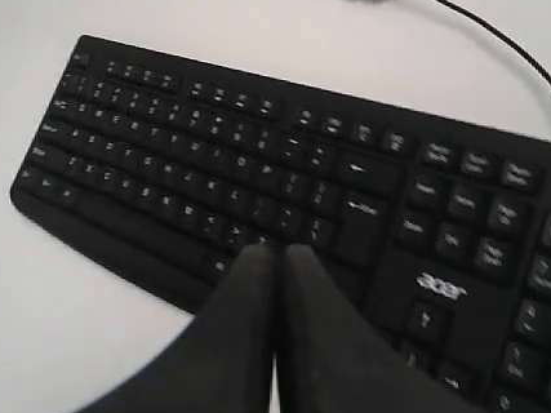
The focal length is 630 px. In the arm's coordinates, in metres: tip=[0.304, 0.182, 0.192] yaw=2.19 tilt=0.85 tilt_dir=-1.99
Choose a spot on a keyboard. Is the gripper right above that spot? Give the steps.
Keyboard: at (511, 260)
Where the gripper would land: (481, 357)
Error right in the image ≈ 0.016 m
Error up in the image ≈ 0.040 m
Image right, in the arm's axes = (cos(yaw), sin(yaw)) = (cos(2.19), sin(2.19)) = (-0.580, 0.814)
Image up, in the arm's axes = (-sin(yaw), cos(yaw)) = (-0.814, -0.580)
Move = error right * image right + error up * image up = 0.016 * (-0.580, 0.814) + 0.040 * (-0.814, -0.580) = (-0.042, -0.010) m
Goal = tip + move = (0.304, 0.182) + (-0.042, -0.010) = (0.262, 0.172) m
Length of the move = sqrt((-0.042)^2 + (-0.010)^2) = 0.043 m
Lined up (within 0.02 m)? 0.043 >= 0.02, so no
